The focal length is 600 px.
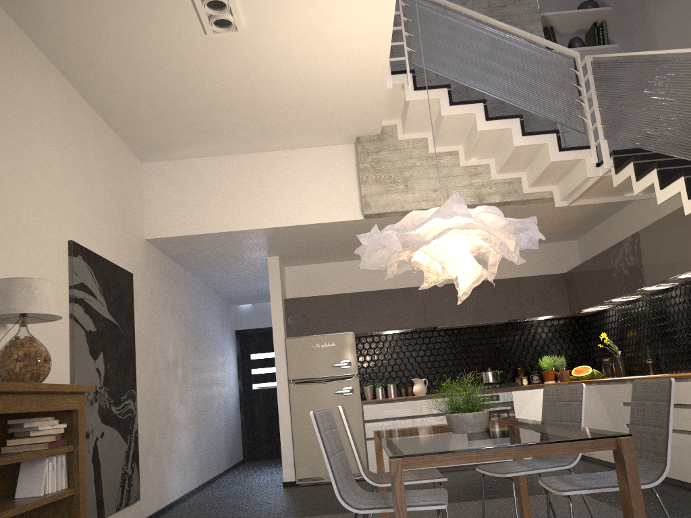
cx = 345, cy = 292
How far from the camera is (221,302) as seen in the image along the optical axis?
9.68 m

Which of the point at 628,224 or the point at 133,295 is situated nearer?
the point at 133,295

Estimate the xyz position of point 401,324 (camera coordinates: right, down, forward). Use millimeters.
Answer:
(703, 410, 7452)

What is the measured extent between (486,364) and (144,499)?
4.39m

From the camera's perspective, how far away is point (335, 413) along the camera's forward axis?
6.92m

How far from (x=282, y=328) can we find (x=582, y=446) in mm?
5011

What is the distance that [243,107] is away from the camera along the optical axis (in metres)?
5.26

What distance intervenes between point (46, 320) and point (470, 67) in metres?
3.95

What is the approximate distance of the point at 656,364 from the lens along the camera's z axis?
618 cm

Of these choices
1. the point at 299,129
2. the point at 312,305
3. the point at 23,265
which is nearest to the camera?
the point at 23,265

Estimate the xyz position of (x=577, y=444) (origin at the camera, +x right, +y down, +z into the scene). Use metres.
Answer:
(0.97, 0.63, 2.49)

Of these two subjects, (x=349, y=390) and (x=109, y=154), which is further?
(x=349, y=390)

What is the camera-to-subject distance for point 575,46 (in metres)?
6.51

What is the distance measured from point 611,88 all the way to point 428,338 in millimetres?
3928

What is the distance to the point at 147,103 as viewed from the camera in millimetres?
5041

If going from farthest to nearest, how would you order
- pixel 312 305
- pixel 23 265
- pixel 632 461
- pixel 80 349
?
pixel 312 305 → pixel 80 349 → pixel 23 265 → pixel 632 461

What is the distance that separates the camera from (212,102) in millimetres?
5130

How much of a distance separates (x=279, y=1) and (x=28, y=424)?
2.97m

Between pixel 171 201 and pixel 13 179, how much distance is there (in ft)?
8.22

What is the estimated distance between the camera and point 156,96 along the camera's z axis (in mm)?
4948

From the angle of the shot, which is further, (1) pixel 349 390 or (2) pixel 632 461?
(1) pixel 349 390

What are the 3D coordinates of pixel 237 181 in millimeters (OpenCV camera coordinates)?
(-1122, -1141, 6188)

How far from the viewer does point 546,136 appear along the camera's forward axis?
5.16m
